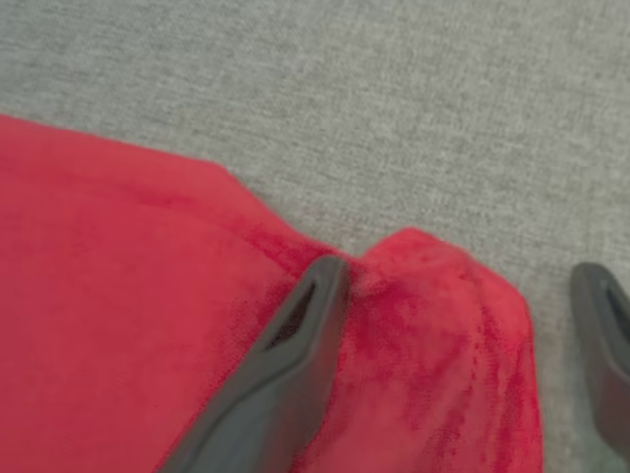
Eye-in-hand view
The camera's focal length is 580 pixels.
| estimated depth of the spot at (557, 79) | 0.116 meters |
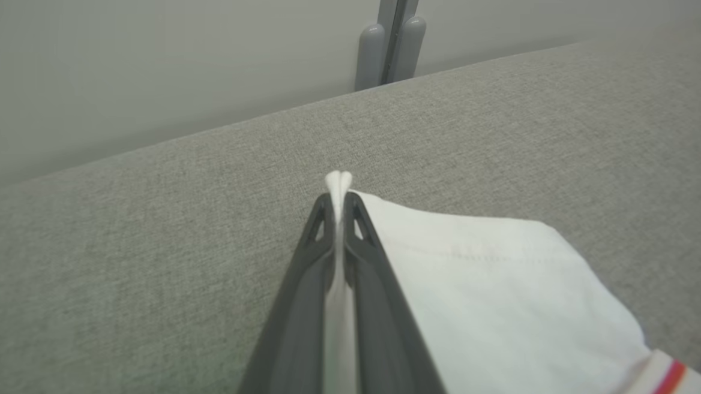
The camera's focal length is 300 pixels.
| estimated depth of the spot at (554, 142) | 0.153 meters |
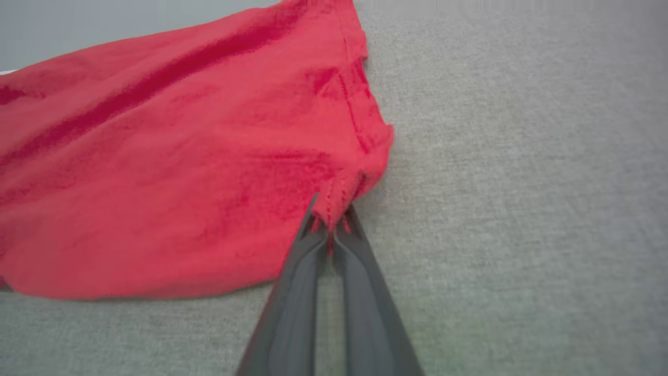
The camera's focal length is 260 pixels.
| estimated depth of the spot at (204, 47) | 0.197 meters |
